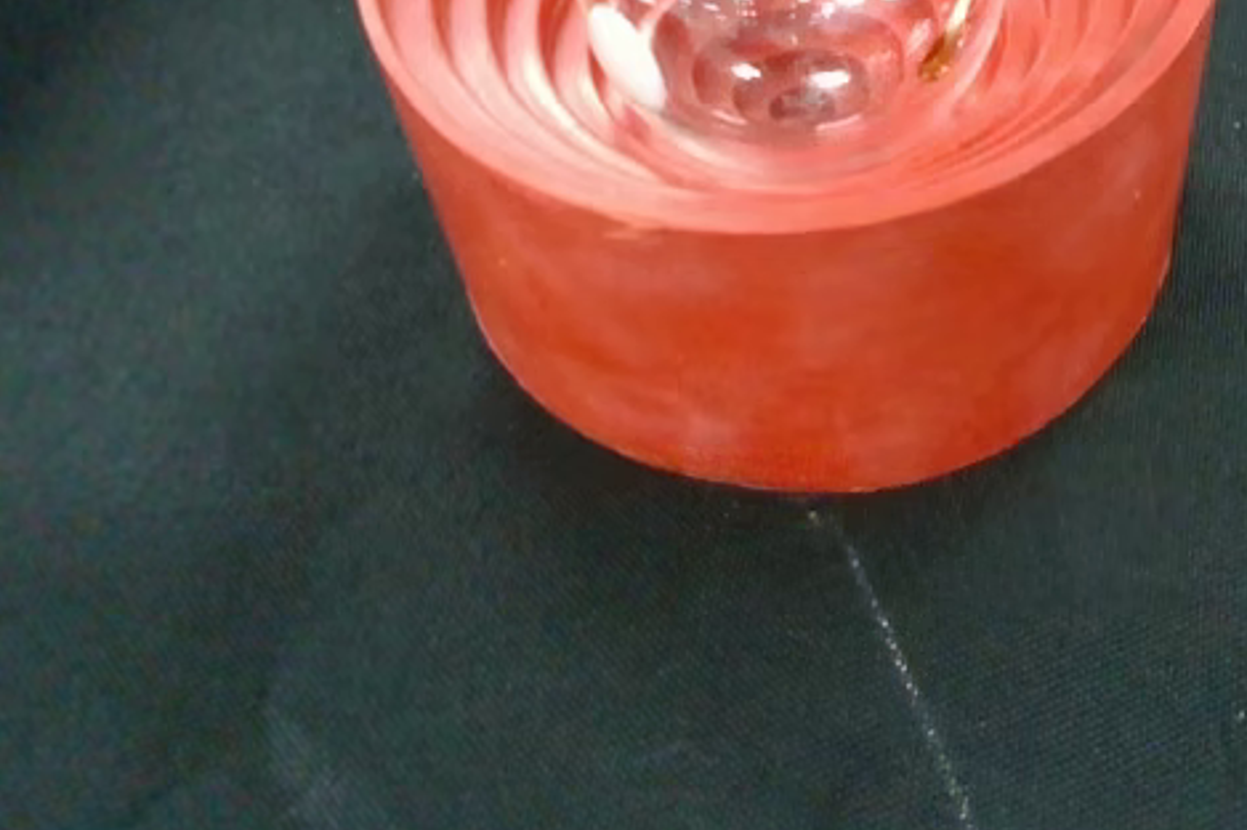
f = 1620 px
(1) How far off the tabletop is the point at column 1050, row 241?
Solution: 34 mm.
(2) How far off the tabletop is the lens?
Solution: 163 mm.
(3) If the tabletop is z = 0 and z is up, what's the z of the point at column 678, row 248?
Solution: 43 mm.
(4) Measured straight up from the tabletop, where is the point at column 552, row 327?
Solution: 22 mm.
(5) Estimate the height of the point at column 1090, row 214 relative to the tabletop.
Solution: 33 mm.
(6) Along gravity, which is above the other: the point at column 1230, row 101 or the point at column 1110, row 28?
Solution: The point at column 1110, row 28.
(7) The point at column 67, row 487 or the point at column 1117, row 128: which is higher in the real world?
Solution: The point at column 1117, row 128.
